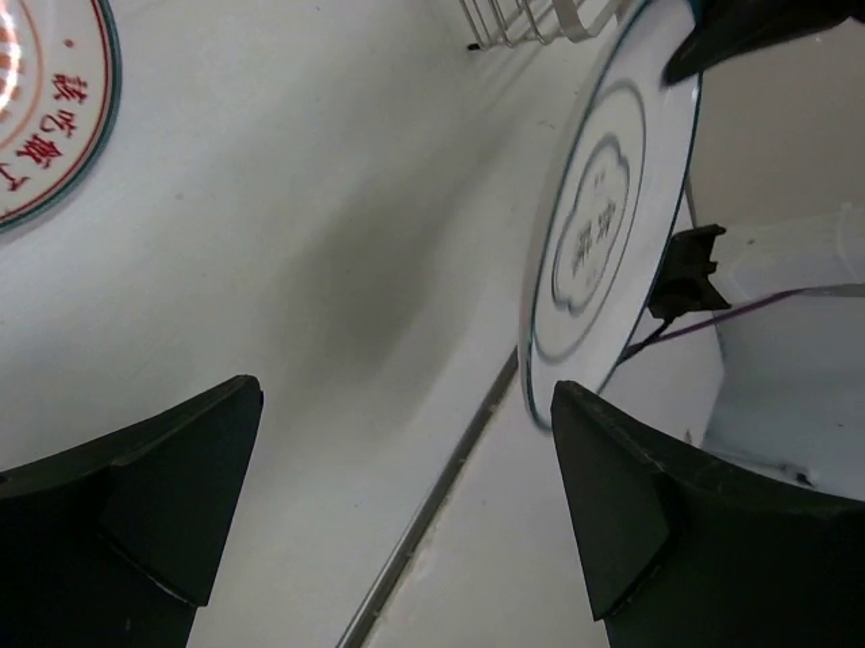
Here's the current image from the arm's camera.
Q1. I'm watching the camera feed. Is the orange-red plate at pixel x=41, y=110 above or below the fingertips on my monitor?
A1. Above.

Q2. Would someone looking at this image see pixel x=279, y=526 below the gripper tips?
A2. Yes.

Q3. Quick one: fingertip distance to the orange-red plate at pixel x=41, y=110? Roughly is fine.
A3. Around 9 inches.

